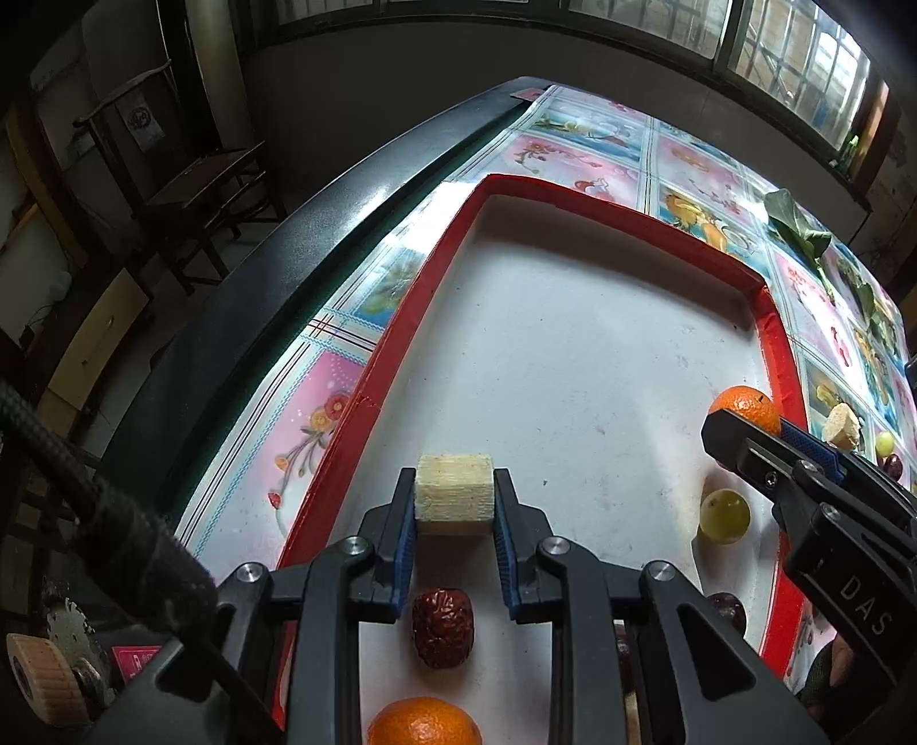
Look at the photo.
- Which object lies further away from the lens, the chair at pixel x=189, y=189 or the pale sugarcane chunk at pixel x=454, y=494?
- The chair is the farther one.
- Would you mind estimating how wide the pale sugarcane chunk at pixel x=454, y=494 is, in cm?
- My estimate is 2.3cm.
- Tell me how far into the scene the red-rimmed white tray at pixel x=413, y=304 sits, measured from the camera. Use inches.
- Somewhere near 5.5in.
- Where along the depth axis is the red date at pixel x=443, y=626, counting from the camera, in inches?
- 3.4in from the camera.
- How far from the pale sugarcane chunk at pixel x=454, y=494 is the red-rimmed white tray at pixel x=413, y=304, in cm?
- Looks like 7.8cm.
